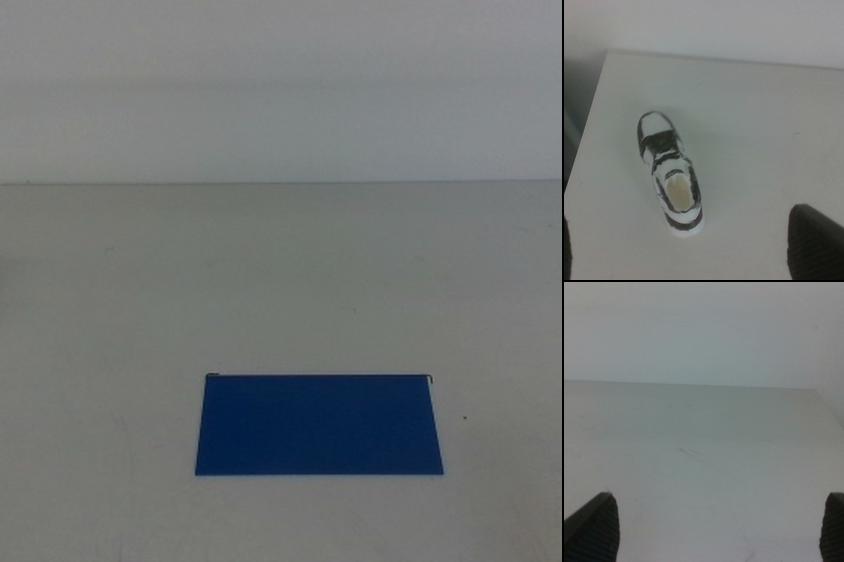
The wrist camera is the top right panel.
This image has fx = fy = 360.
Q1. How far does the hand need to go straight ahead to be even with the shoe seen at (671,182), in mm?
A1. The shoe seen at (671,182): 254 mm.

